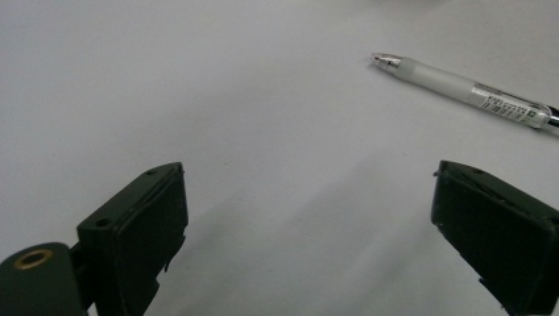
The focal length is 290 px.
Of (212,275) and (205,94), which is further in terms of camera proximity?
(205,94)

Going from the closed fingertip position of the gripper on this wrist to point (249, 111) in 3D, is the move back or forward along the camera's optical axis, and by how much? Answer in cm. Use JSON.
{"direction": "forward", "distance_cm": 3.4}

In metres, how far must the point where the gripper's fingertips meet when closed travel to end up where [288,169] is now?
0.02

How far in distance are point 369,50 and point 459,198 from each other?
12.2cm

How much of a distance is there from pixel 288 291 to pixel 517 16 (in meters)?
0.23

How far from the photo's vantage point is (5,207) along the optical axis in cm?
12.0

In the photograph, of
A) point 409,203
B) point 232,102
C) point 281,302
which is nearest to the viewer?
point 281,302

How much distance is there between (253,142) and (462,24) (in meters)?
0.16

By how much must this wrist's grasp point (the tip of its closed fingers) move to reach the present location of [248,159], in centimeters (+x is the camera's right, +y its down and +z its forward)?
(-2.4, -0.7, 2.0)

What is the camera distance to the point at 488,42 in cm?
18.0

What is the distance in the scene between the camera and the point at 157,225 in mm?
73

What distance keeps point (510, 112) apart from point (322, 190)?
4.19 inches

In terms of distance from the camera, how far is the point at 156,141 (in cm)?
13.7

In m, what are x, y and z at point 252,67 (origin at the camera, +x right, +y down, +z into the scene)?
(-0.016, -0.051, 0.162)

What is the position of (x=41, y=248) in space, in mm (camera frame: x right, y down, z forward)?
(-50, 19, 59)

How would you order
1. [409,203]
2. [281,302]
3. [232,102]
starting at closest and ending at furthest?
[281,302] < [409,203] < [232,102]

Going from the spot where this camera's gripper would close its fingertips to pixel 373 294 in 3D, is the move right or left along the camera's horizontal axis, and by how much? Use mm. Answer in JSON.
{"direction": "right", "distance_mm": 26}

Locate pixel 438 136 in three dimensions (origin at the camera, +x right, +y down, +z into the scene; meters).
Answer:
(0.080, -0.011, 0.144)

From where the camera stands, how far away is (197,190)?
0.413 feet

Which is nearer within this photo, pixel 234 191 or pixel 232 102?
pixel 234 191

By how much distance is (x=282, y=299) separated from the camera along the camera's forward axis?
0.11 meters

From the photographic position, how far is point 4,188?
0.406 ft

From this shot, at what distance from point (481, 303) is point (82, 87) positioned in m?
0.21

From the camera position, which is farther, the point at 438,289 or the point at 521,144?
the point at 521,144

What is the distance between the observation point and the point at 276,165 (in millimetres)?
133

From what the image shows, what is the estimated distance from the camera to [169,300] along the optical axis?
4.12 inches

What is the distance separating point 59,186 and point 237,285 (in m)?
0.09
